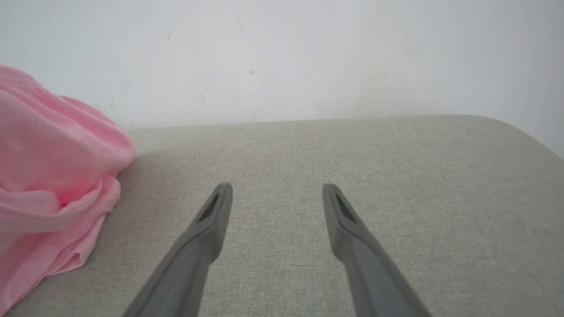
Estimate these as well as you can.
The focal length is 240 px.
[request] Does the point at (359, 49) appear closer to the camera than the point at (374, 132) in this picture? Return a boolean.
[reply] false
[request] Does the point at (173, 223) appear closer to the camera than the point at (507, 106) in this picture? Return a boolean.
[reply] true
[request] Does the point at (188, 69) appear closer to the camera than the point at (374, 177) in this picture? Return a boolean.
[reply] false
